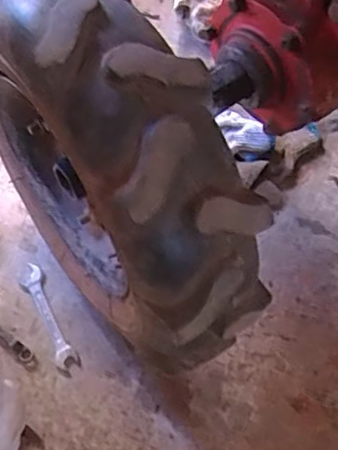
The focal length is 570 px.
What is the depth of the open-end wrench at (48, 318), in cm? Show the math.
Edges: (24, 271), (70, 376)
Real span parallel to the image plane ≈ 13.1 cm
Span in the image = √((70 - 24)² + (376 - 271)²) = 115 px
Distance from the camera = focal length × real span / span in the image = 570 × 13.1 / 115 = 64.9 cm
